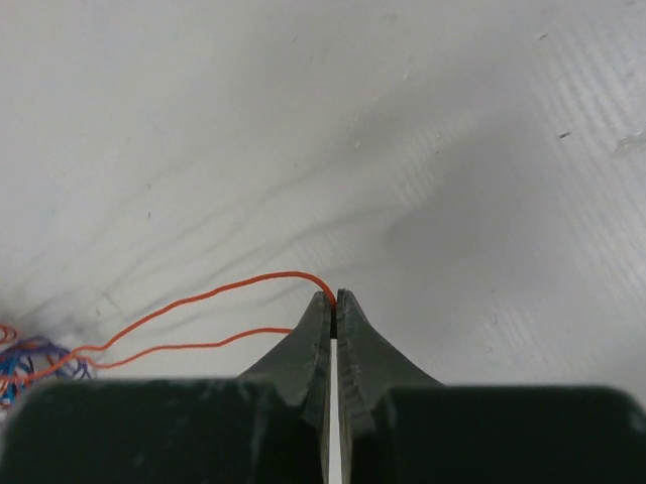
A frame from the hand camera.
The photo places the point at x=489, y=107 at a depth of 0.18 metres.
The photo places the point at x=263, y=333 at a depth of 0.25 metres.
The photo places the point at x=473, y=320 at a depth of 0.20 metres.
